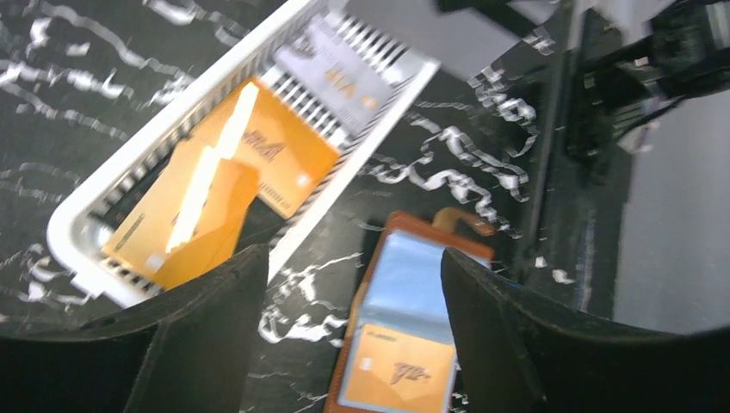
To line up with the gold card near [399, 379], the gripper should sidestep right.
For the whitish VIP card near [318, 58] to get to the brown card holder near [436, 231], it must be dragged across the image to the right.
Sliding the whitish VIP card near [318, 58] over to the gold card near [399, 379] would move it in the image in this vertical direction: down.
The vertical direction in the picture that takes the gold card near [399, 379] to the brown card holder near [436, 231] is up.
